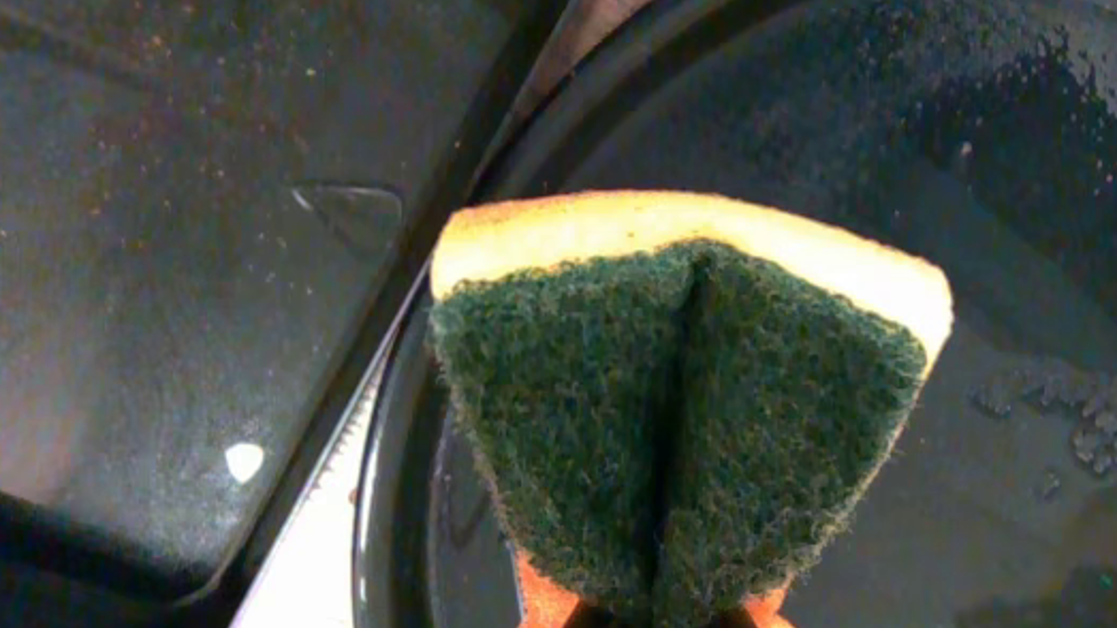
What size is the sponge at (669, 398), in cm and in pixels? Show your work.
Actual size ≈ 4.9 cm
Edge pixels: (432, 280), (861, 495)
Size in pixels = √((861 - 432)² + (495 - 280)²) = 480 px
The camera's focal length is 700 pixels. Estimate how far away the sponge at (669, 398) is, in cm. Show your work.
Depth = focal length · actual size / size in pixels = 700 · 4.9 / 480 = 7.1 cm
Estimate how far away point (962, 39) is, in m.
0.19
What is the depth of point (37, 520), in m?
0.16
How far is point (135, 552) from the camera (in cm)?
16.8
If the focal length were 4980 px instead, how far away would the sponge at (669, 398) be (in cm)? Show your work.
Depth = focal length · actual size / size in pixels = 4980 · 4.9 / 480 = 50.8 cm
